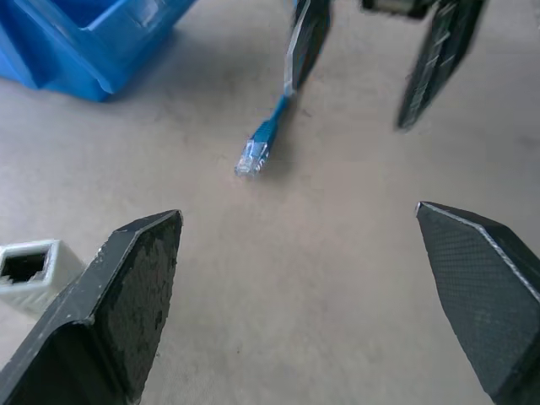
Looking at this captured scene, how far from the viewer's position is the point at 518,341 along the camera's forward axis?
0.196 ft

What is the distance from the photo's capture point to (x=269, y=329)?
0.134m

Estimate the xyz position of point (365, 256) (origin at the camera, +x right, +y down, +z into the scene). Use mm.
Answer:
(44, 24, 153)

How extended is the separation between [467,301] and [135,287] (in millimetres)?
74

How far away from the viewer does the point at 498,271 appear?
0.217 ft

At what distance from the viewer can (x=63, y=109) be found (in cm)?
20.8

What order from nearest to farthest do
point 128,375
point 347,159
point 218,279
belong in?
point 128,375 < point 218,279 < point 347,159

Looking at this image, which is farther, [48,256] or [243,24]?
[243,24]

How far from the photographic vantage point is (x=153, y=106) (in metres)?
0.212

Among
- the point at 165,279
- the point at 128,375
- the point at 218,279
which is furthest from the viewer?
the point at 218,279

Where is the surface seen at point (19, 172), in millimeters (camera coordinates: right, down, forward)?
(-137, -17, 179)

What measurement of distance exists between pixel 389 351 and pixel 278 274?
5.4cm

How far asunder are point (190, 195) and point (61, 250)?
68mm

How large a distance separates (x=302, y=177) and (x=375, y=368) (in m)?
0.096

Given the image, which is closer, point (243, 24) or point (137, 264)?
point (137, 264)

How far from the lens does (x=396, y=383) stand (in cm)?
12.2

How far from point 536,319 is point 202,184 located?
0.149 meters

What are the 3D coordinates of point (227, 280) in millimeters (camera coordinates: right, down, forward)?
(-19, 34, 146)

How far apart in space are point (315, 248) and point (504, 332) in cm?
9.6

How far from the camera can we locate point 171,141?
0.195 metres

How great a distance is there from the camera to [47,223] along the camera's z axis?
0.161m

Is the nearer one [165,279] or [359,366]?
[165,279]

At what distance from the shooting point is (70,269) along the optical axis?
120 mm
